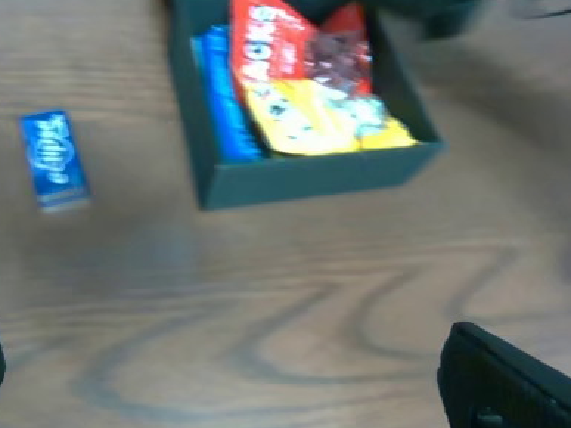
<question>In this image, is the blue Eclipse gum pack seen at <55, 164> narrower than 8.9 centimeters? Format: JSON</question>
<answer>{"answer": true}</answer>
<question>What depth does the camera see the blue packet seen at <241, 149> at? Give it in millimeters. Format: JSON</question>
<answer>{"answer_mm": 390}</answer>
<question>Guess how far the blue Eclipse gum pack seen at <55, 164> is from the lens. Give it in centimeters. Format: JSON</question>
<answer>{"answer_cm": 38.6}</answer>
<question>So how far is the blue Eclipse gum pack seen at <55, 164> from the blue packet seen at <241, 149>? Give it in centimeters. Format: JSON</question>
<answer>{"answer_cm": 15.1}</answer>
